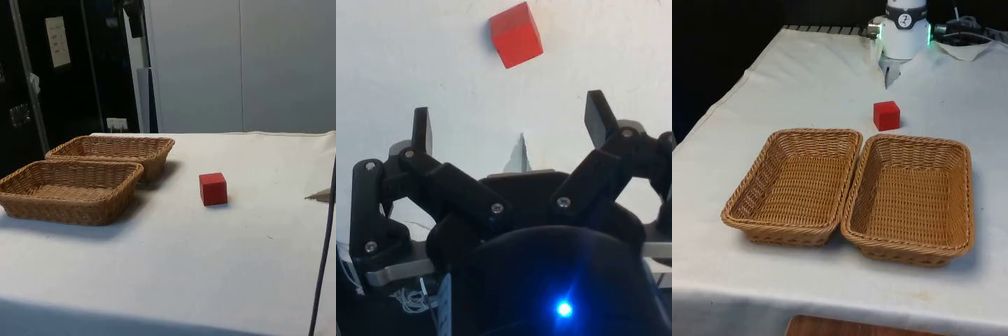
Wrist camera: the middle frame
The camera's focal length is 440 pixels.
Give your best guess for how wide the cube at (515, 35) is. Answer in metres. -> 0.054 metres
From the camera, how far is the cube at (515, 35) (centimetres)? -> 52.2 centimetres
